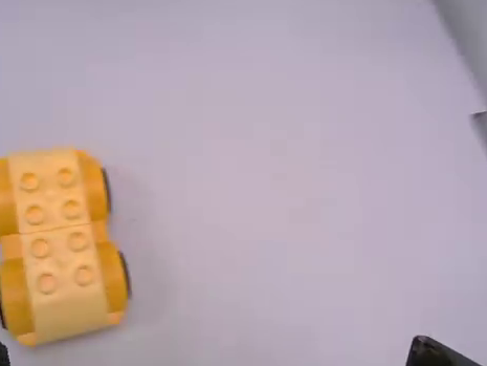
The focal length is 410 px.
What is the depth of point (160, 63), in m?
0.285
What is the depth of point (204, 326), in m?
0.236
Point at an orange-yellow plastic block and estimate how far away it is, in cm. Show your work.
Location: (62, 280)
Edges: (34, 152), (72, 335)
Span in pixels = √((72 - 34)² + (335 - 152)²) = 187 px
Real span ≈ 8.9 cm
Distance = focal length × real span / span in pixels = 410 × 8.9 / 187 = 19.5 cm
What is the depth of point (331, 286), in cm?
27.1
